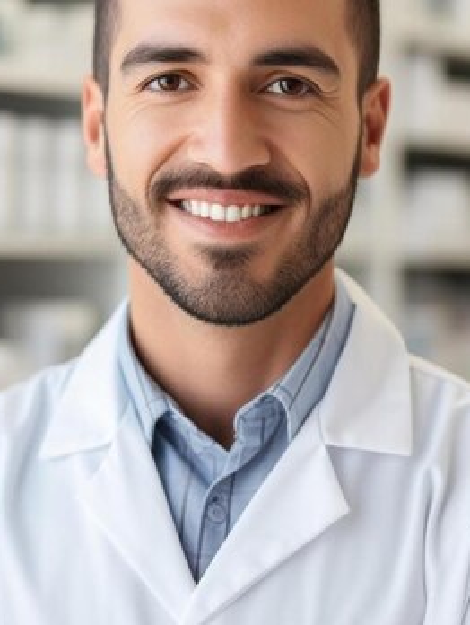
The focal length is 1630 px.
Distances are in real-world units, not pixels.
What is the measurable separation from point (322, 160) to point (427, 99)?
3.17 m

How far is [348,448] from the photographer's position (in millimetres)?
1670

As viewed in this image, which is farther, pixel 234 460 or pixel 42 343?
pixel 42 343

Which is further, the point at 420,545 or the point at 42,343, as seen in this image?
the point at 42,343

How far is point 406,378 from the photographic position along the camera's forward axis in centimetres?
171

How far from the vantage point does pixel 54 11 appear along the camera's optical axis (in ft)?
11.7

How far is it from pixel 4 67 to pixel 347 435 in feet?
6.39

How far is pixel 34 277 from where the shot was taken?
3744 millimetres

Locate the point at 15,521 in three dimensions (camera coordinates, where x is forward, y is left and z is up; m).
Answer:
(1.68, 0.23, -0.21)

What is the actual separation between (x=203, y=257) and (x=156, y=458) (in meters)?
0.25

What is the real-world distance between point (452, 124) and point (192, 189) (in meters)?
3.38

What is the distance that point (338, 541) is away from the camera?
163cm

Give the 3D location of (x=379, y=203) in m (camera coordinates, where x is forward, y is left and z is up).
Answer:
(4.49, -0.40, 0.30)

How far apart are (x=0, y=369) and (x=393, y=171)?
5.05 feet

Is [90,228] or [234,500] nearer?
[234,500]

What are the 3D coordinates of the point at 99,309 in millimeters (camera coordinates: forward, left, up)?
(3721, 310, 6)

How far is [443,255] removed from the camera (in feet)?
15.8

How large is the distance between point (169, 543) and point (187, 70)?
47cm

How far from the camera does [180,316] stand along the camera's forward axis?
5.50 ft

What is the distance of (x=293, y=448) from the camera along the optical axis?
1.66 m

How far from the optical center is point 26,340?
144 inches
